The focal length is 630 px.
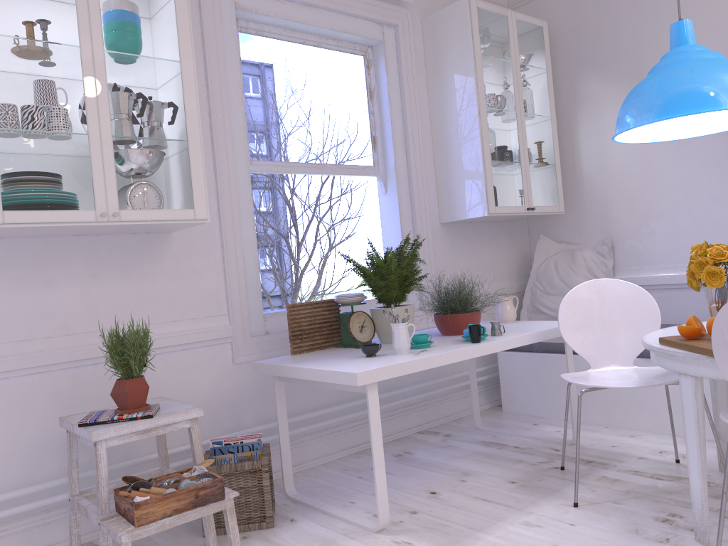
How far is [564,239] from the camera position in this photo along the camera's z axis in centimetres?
444

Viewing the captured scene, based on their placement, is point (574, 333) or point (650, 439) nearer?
point (574, 333)

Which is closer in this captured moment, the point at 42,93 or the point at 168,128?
the point at 42,93

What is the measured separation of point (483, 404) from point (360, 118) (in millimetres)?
2009

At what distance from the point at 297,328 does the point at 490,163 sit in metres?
1.65

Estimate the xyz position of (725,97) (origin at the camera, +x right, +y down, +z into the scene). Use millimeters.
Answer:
(1241, -602, 2164)

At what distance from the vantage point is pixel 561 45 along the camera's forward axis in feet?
14.2

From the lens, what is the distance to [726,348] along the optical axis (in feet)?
5.82

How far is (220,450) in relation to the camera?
8.77 ft

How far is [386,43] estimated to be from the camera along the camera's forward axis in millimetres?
3882

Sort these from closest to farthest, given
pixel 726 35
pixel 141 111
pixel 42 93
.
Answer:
1. pixel 42 93
2. pixel 141 111
3. pixel 726 35

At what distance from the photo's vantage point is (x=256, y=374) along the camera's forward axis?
3132 mm

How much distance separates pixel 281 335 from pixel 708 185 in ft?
8.58

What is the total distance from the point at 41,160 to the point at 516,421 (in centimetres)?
286

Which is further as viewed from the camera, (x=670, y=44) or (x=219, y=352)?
(x=219, y=352)

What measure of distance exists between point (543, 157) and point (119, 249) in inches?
108

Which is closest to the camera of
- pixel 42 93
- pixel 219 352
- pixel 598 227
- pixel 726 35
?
pixel 42 93

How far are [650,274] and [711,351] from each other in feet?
7.43

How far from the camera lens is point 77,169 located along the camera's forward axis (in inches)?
89.2

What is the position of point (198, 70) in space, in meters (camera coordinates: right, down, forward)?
(-0.79, -0.97, 3.02)

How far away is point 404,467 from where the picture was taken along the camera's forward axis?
10.1ft

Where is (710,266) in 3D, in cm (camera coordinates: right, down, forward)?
(117, -2, 213)

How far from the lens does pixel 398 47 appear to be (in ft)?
12.9
